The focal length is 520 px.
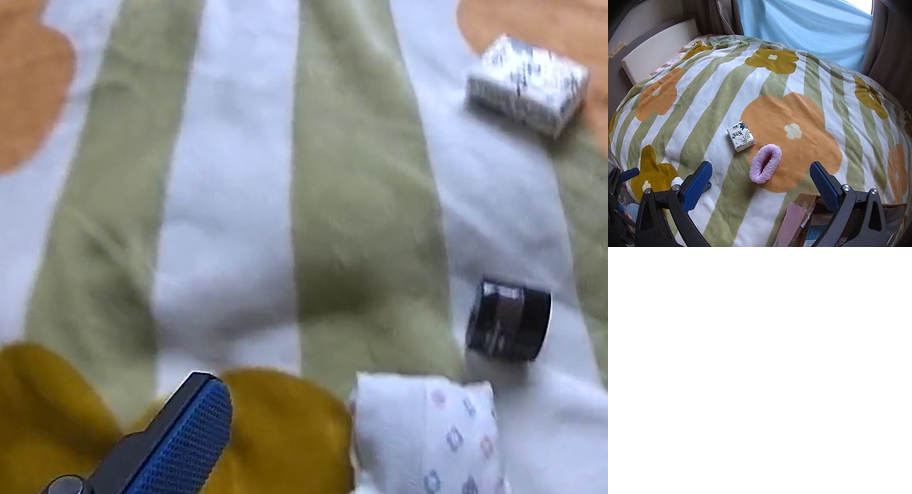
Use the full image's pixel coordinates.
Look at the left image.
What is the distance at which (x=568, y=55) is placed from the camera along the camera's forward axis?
0.296 m

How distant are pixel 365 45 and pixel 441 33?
5.7cm

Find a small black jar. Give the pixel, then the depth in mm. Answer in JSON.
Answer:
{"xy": [507, 318], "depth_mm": 205}

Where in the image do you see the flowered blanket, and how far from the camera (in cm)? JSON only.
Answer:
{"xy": [247, 138], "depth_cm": 28.5}

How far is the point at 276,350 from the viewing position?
0.239 meters

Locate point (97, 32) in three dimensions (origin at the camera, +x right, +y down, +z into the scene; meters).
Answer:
(-0.159, -0.148, 0.337)

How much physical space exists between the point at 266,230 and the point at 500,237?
0.114 m

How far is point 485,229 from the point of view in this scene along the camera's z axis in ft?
0.804

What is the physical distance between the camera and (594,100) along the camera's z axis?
0.275 m

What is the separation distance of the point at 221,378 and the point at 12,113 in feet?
0.765

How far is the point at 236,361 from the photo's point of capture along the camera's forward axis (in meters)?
0.238

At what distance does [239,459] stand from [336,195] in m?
0.133

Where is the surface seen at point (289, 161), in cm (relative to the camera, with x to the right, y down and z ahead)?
(-0.9, -4.5, 27.2)

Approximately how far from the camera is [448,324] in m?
0.230

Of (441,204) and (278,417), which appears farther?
(441,204)

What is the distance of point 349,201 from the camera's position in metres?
0.253

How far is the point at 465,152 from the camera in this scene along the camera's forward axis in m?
0.265

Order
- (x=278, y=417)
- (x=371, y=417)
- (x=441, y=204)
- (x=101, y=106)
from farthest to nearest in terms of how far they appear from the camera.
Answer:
(x=101, y=106) → (x=441, y=204) → (x=278, y=417) → (x=371, y=417)

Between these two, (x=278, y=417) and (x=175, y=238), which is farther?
(x=175, y=238)
